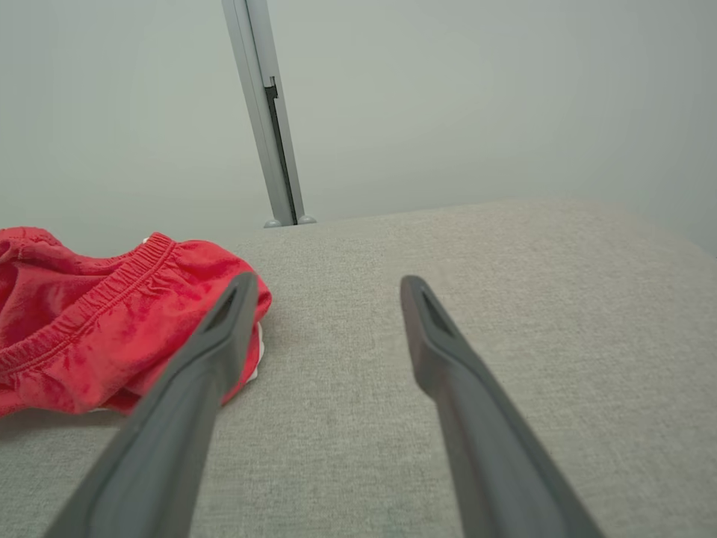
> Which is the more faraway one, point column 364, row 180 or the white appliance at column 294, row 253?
not visible
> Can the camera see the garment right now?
yes
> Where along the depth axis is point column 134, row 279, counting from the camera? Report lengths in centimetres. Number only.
21.5
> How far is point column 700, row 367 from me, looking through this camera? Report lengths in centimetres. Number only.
21.9
